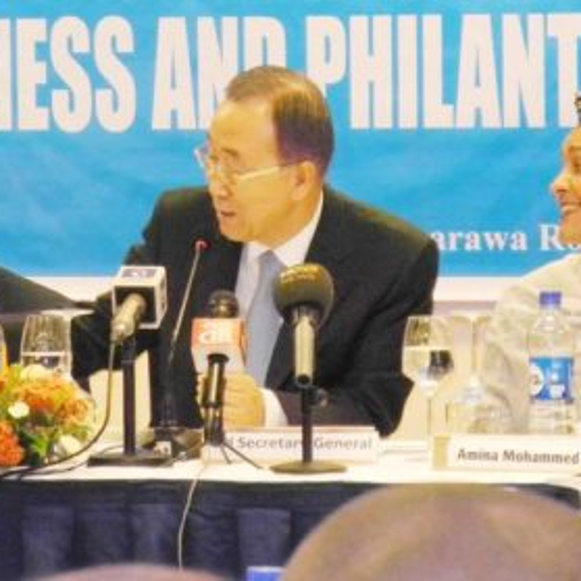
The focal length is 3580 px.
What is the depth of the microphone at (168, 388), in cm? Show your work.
Opposite edges: (193, 244), (168, 440)
Physical size parallel to the image plane ≈ 35.7 cm
Size in the image = √((193 − 168)² + (440 − 244)²) = 198 px
Distance from the camera = focal length × physical size ÷ size in the image = 3580 × 35.7 ÷ 198 = 645.5 cm
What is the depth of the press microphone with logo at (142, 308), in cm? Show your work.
Opposite edges: (123, 265), (123, 339)
Physical size parallel to the image plane ≈ 12.8 cm
Size in the image = 339 − 265 = 74 px
Distance from the camera = focal length × physical size ÷ size in the image = 3580 × 12.8 ÷ 74 = 619.2 cm
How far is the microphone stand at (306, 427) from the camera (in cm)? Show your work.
Opposite edges: (305, 380), (304, 474)
Physical size parallel to the image plane ≈ 15.8 cm
Size in the image = √((305 − 304)² + (474 − 380)²) = 94 px
Distance from the camera = focal length × physical size ÷ size in the image = 3580 × 15.8 ÷ 94 = 601.7 cm
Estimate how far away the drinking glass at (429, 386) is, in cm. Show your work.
Opposite edges: (431, 315), (424, 440)
Physical size parallel to the image plane ≈ 23.4 cm
Size in the image = √((431 − 424)² + (440 − 315)²) = 125 px
Distance from the camera = focal length × physical size ÷ size in the image = 3580 × 23.4 ÷ 125 = 670.2 cm
